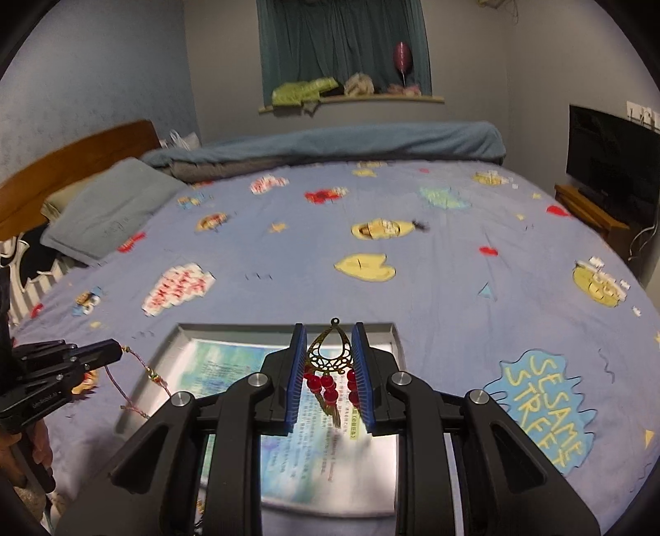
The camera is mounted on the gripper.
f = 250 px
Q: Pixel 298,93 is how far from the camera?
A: I'd say 175.0 cm.
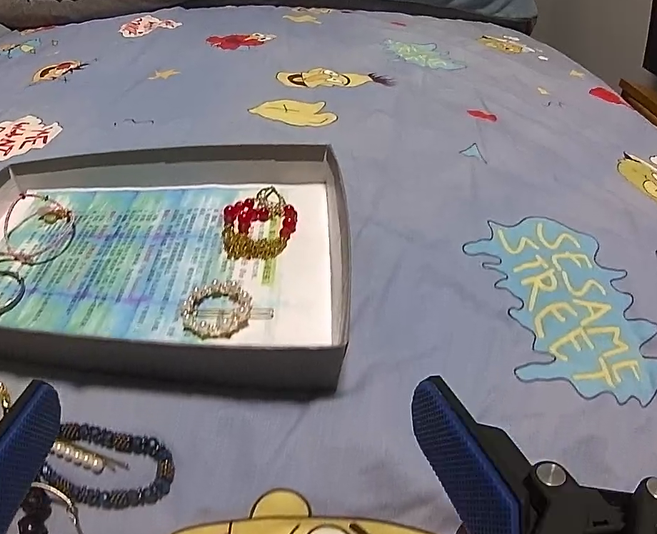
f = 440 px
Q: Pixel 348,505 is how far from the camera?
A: I'd say 16.5 cm.
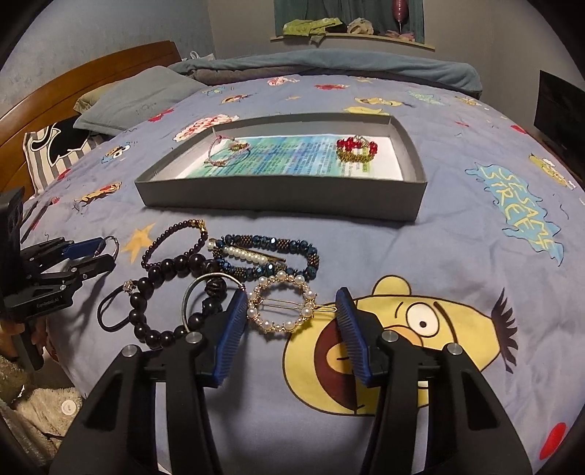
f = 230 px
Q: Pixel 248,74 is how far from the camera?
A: I'd say 97.0 cm.
